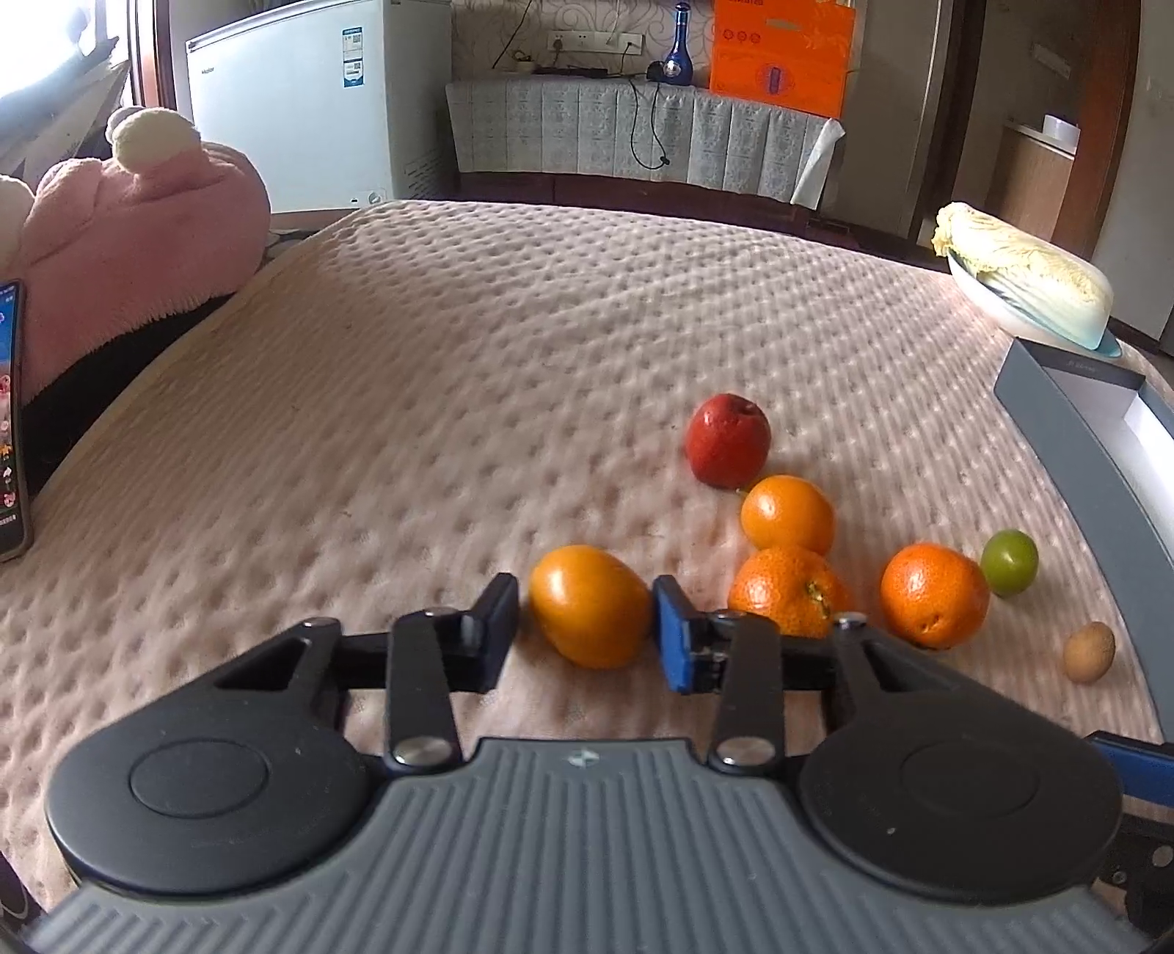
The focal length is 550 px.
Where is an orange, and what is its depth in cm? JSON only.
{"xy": [591, 606], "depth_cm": 13.4}
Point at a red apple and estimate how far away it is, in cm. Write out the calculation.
Pixel: (728, 450)
Edge pixels: (714, 488), (740, 395)
Size in the image = √((740 - 714)² + (488 - 395)²) = 97 px
True size ≈ 3.7 cm
Distance from the camera = focal length × true size / size in the image = 550 × 3.7 / 97 = 21.0 cm
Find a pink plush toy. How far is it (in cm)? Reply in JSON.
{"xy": [140, 243], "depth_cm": 22.3}
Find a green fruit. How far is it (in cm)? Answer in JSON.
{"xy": [1010, 562], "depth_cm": 16.1}
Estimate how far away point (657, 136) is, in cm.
143.5
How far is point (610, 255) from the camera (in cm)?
38.0
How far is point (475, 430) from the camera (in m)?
0.232
